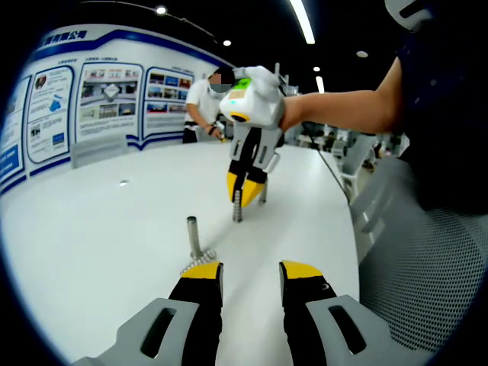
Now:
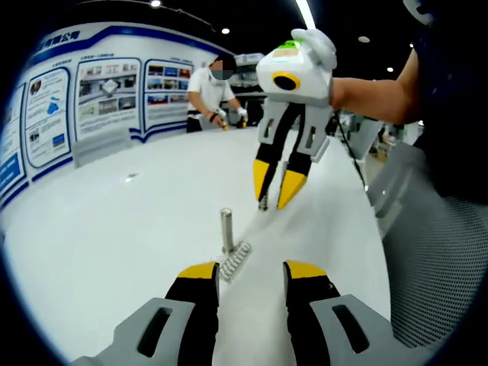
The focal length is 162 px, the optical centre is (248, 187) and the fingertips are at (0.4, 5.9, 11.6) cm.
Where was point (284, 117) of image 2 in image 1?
[248, 139]
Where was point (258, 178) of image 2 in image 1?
[230, 188]
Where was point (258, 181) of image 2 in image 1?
[230, 190]
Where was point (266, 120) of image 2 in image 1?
[235, 141]
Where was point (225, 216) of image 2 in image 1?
[191, 224]
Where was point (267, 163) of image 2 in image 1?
[236, 175]
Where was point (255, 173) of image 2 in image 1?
[228, 183]
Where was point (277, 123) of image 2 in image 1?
[243, 144]
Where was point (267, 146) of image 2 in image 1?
[235, 162]
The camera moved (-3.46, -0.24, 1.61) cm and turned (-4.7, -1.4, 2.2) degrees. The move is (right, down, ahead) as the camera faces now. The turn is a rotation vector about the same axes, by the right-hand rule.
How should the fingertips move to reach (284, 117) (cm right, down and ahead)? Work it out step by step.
Same point in image 1: (248, 139)
Lens distortion: too large to triangulate
Estimated depth ≈ 17.7 cm
Right of the camera ≈ 4.3 cm
Down from the camera ≈ -8.3 cm
Offset = (right, down, depth) - fingertips = (4.3, -8.3, 17.7) - (0.4, 5.9, 11.6) = (3.9, -14.2, 6.1) cm
If I closed now, would that point be between the fingertips? no
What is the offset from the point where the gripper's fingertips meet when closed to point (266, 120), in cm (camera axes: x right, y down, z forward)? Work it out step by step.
Same point in image 1: (235, 141)
Lens distortion: small
Corrected for the turn = (235, 141) rotated by (4.7, 1.4, -2.2) degrees = (237, 127)
Shift in x = 237 - 266 = -29 px
Pixels from centre = 237 - 248 = -11 px
Depth = (focal length * move right - pixels from centre * move ahead) / shift = (162 * (-3.46) - (-11) * 1.61) / (-29) = (-560.52 - (-17.71)) / (-29) = -542.81 / (-29) = 18.7 cm
Right of the camera ≈ 2.2 cm
Down from the camera ≈ -8.2 cm
Offset = (right, down, depth) - fingertips = (2.2, -8.2, 18.7) - (0.4, 5.9, 11.6) = (1.8, -14.1, 7.1) cm
If I closed now, would that point be between the fingertips? no
